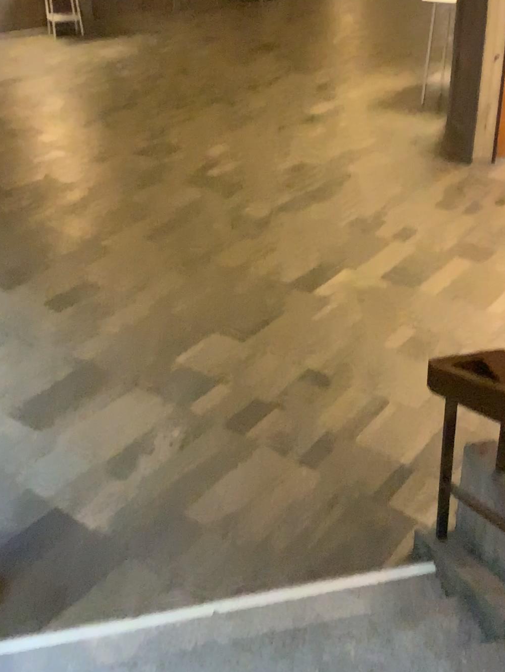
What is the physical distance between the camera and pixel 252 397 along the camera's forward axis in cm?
460

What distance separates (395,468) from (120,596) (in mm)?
1474

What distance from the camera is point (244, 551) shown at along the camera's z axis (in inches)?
142

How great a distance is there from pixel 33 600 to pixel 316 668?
1.29 meters

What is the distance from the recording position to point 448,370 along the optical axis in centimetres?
307

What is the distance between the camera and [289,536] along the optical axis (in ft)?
12.1

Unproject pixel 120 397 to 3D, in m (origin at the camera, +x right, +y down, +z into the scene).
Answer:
(-0.76, 0.35, 4.64)

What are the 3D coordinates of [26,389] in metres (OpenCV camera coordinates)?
(-1.31, 0.31, 4.72)

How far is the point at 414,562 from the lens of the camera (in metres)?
3.45

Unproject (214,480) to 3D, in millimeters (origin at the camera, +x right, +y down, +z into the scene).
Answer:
(-186, 712, 4017)

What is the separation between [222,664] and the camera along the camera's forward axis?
2798 millimetres

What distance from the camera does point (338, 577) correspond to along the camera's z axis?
135 inches

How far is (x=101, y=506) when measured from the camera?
3.90 m

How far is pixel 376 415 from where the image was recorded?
14.4 ft
